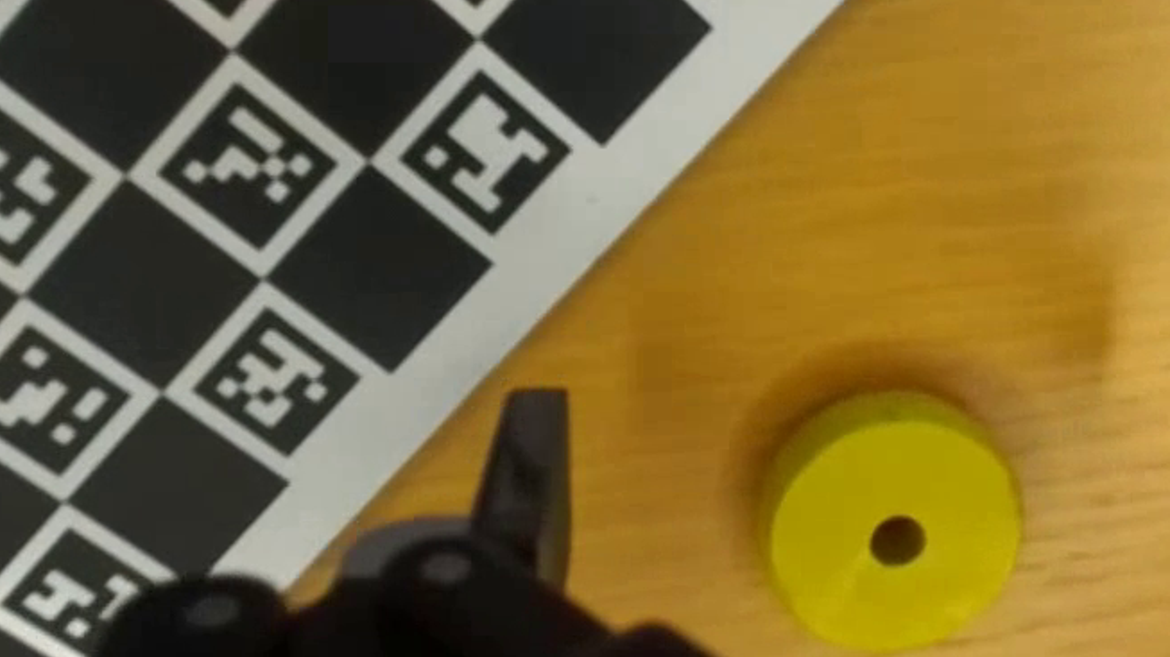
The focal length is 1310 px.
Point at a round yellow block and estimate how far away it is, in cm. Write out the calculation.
Location: (891, 520)
Edge pixels: (891, 392), (891, 650)
Size in the image = 650 - 392 = 258 px
Physical size ≈ 3.7 cm
Depth = focal length × physical size / size in the image = 1310 × 3.7 / 258 = 18.8 cm
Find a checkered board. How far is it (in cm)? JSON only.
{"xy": [54, 215], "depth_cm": 15.6}
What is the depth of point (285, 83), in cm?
15.4
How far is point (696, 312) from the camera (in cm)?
17.7
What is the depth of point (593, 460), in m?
0.182
